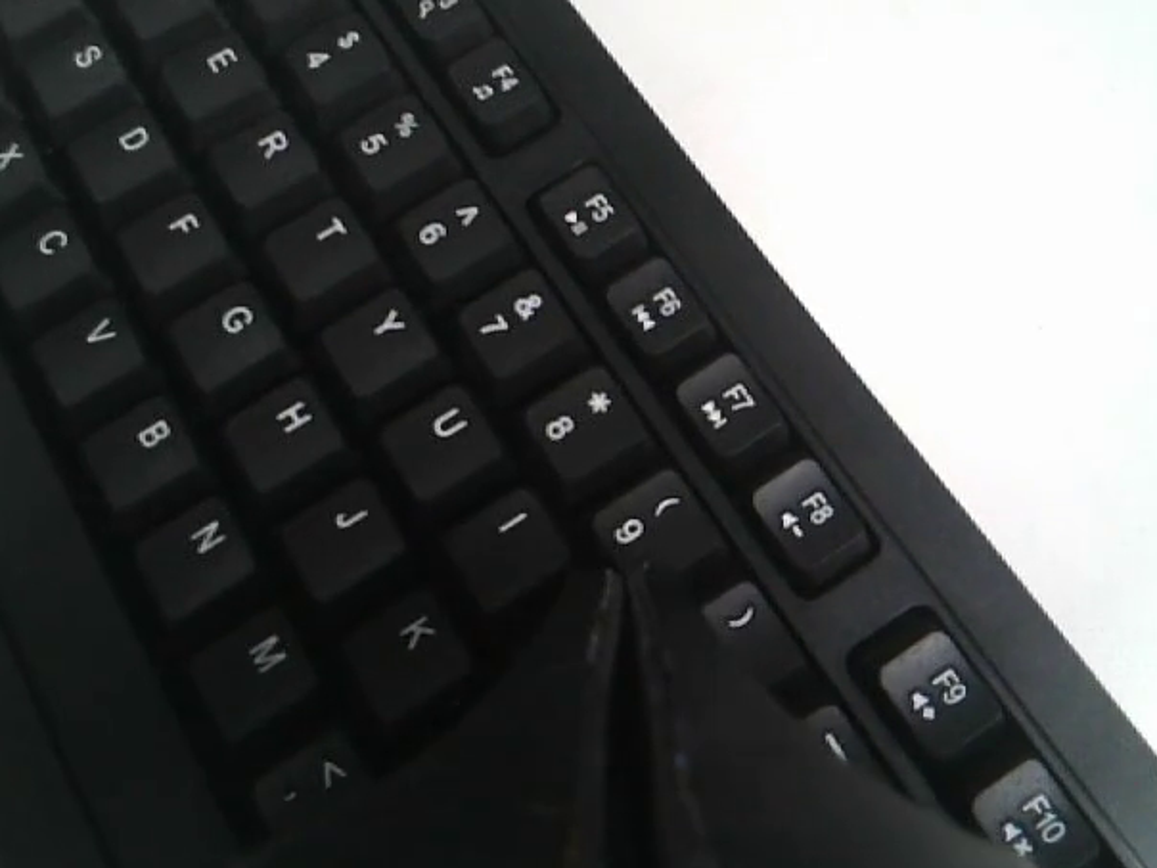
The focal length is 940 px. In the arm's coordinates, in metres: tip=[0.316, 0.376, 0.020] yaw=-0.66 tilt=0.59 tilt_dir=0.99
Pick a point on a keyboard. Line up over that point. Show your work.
Keyboard: at (389, 330)
Where the gripper would land: (624, 684)
Gap right in the image ≈ -0.036 m
Gap up in the image ≈ 0.052 m
Image right, in the arm's axes = (cos(yaw), sin(yaw)) = (cos(-0.66), sin(-0.66)) = (0.790, -0.613)
Image up, in the arm's axes = (-sin(yaw), cos(yaw)) = (0.613, 0.790)
Move = gap right × image right + gap up × image up = -0.036 × (0.790, -0.613) + 0.052 × (0.613, 0.790) = (0.003, 0.063) m
New position = tip + move = (0.316, 0.376) + (0.003, 0.063) = (0.319, 0.439) m
Length of the move = √(0.003² + 0.063²) = 0.063 m
Already lined up (within 0.02 m)? 0.063 ≥ 0.02, so no
